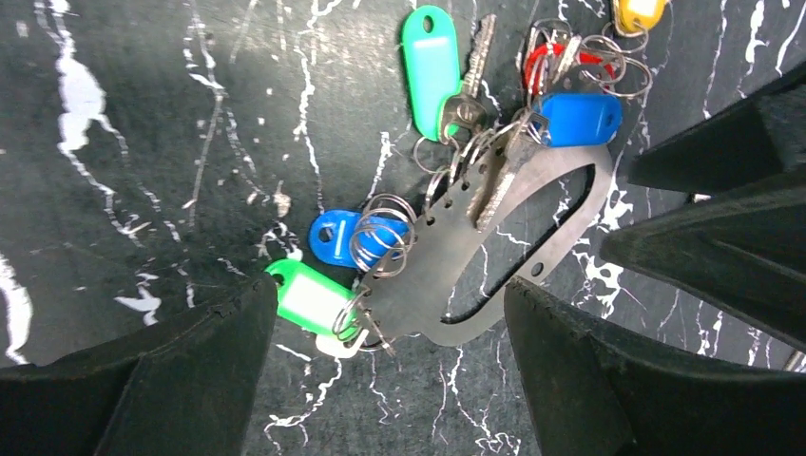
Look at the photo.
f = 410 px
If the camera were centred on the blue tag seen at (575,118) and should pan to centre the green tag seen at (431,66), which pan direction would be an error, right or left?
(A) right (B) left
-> (A) right
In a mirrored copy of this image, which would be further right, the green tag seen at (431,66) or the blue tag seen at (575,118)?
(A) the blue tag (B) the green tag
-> (B) the green tag
